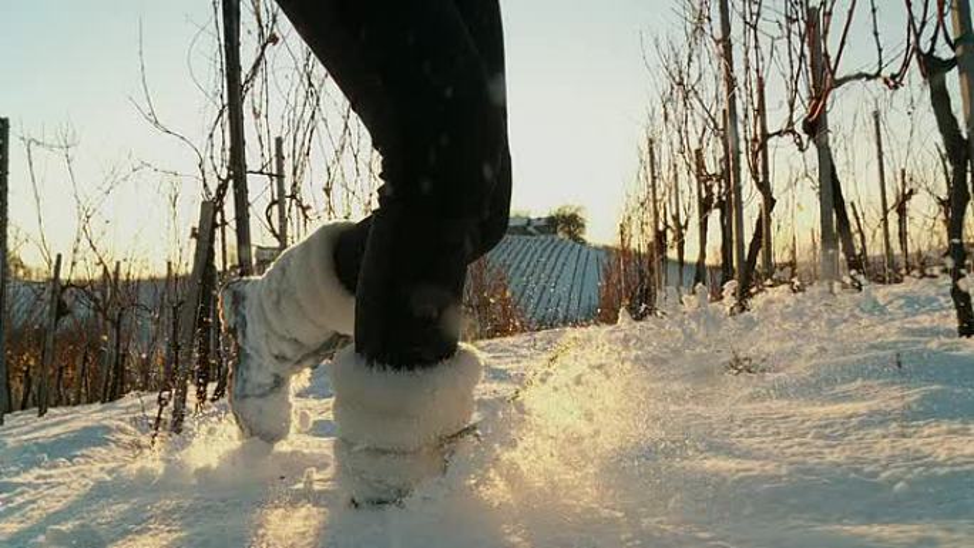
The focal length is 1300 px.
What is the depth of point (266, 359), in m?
1.84
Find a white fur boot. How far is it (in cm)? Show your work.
Pixel: (284, 328)
Opposite edges: (244, 433), (323, 225)
Apparent span = √((323 − 244)² + (433 − 225)²) = 222 px
Real span ≈ 31.0 cm
Distance = focal length × real span ÷ apparent span = 1300 × 31.0 ÷ 222 = 181.5 cm
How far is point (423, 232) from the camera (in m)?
1.52
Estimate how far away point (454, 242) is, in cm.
153.7
